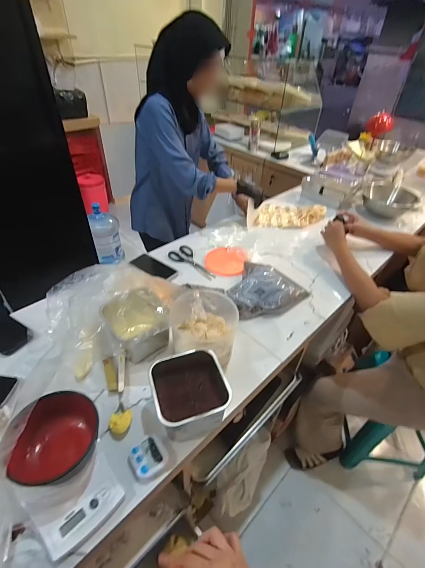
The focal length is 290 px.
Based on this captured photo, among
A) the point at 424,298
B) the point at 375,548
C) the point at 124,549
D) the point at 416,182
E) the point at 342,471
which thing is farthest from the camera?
the point at 416,182

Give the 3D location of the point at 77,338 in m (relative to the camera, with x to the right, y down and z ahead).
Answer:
(-0.304, 0.122, 0.644)

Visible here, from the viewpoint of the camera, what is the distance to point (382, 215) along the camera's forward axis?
134.3cm

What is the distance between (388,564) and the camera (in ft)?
3.439

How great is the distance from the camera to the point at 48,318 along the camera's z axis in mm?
764

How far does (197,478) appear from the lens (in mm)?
654

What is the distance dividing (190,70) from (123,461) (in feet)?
3.801

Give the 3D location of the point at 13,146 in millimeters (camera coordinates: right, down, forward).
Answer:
(-889, -615, 1278)

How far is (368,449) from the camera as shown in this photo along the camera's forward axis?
1254 millimetres

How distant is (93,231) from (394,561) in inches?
90.28

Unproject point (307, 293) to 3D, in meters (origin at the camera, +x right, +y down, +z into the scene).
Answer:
(0.294, 0.029, 0.889)

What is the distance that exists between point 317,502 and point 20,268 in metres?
1.756

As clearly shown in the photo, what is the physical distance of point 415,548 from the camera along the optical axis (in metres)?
1.103

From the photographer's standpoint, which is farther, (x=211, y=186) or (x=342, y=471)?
(x=342, y=471)

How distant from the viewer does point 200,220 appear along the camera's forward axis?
2.290m

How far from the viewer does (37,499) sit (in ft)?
1.504

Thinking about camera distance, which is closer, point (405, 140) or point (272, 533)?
point (272, 533)

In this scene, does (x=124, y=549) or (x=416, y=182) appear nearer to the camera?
(x=124, y=549)

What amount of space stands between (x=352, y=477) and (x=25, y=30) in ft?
7.153

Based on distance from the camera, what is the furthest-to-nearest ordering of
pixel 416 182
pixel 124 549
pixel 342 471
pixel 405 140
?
pixel 405 140 → pixel 416 182 → pixel 342 471 → pixel 124 549

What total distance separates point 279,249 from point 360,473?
1046 millimetres

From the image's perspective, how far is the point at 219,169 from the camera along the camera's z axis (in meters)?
1.312

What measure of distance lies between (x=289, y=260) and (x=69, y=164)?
1156mm
